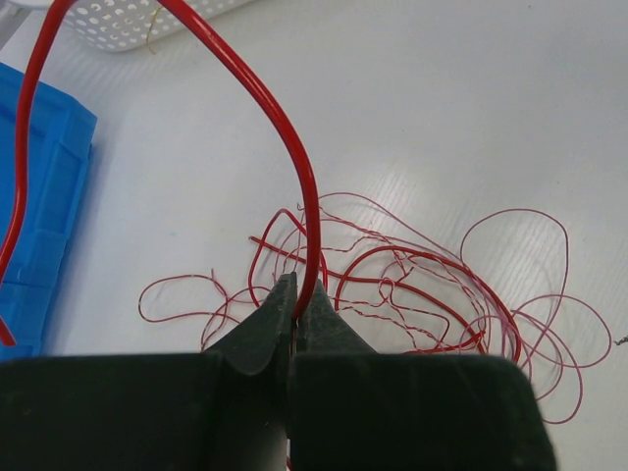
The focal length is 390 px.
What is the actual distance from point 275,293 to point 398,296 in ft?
0.633

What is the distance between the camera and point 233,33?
0.369m

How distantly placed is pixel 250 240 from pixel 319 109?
5.18 inches

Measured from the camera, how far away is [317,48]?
0.355 m

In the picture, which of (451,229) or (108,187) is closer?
(451,229)

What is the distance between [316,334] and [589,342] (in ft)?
0.905

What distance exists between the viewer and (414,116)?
32.9 centimetres

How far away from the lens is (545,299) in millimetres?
284

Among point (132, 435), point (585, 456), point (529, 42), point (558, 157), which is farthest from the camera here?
point (529, 42)

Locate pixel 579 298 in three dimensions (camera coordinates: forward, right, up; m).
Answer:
(0.281, 0.194, -0.043)

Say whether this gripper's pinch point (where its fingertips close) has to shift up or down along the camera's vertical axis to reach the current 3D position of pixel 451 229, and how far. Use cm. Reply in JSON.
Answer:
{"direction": "up", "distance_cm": 2.6}

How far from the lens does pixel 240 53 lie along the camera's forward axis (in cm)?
36.3

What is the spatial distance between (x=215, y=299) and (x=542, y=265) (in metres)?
0.256

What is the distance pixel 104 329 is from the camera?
0.314 m

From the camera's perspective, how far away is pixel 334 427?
0.030 m

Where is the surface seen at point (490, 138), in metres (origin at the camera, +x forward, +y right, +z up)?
(0.317, 0.144, 0.085)

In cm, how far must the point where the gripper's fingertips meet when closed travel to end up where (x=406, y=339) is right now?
16.6

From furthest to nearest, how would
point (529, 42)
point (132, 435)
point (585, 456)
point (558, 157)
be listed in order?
point (529, 42), point (558, 157), point (585, 456), point (132, 435)

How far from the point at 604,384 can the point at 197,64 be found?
0.428 m

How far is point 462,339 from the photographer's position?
0.282 metres

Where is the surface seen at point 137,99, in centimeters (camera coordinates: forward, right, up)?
(36.4, -17.1, 13.5)

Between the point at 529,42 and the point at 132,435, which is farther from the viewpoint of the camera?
the point at 529,42

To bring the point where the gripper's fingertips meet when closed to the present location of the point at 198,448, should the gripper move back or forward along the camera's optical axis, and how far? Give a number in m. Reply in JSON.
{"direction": "back", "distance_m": 0.116}

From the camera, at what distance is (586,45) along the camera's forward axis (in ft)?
1.073

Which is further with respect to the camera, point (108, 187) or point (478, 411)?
point (108, 187)

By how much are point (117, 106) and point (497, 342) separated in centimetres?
39.2

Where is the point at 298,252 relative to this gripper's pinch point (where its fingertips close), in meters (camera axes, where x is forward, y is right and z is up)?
(0.162, -0.009, 0.007)
